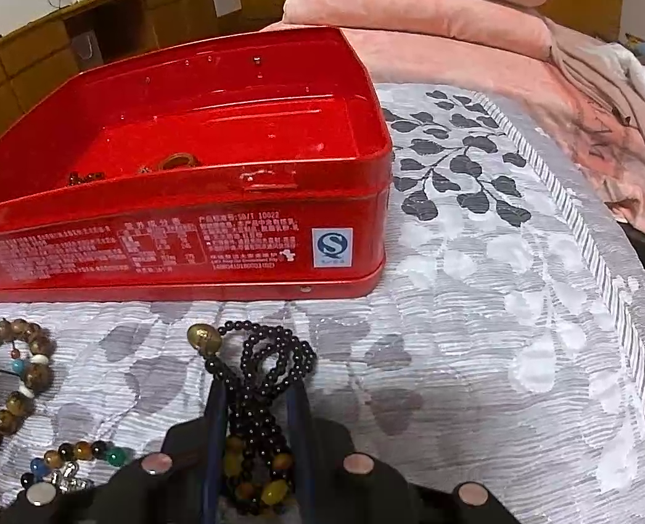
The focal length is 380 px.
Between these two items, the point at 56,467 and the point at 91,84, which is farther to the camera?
the point at 91,84

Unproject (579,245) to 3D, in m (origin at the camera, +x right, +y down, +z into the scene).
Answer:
(0.154, -0.014, 0.187)

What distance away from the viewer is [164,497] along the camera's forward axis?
0.198 feet

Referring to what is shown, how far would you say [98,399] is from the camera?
0.128 metres

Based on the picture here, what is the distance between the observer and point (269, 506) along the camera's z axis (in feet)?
0.331

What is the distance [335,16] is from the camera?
2.403ft

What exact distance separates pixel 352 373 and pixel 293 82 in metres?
0.261

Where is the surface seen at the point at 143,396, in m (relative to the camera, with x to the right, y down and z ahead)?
(-0.070, 0.053, 0.131)

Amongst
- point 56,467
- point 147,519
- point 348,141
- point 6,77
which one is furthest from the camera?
point 6,77

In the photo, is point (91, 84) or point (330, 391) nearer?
point (330, 391)

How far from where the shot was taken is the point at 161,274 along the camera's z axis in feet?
0.493

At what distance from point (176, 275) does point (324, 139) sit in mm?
162

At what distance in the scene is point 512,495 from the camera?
10.2 centimetres

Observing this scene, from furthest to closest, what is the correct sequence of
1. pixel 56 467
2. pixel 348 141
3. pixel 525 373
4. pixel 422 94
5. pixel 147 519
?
pixel 422 94
pixel 348 141
pixel 525 373
pixel 56 467
pixel 147 519

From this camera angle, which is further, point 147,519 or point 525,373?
point 525,373

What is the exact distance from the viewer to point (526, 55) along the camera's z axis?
2.219 feet

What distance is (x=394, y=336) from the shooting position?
0.150m

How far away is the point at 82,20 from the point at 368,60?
5.644 ft

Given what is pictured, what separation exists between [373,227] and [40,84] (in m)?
1.753

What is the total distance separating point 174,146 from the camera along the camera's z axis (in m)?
0.275

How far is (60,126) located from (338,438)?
0.327 m

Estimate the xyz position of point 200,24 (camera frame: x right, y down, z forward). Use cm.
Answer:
(-74.5, -166.0, 214.4)

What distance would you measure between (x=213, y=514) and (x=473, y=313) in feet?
0.432
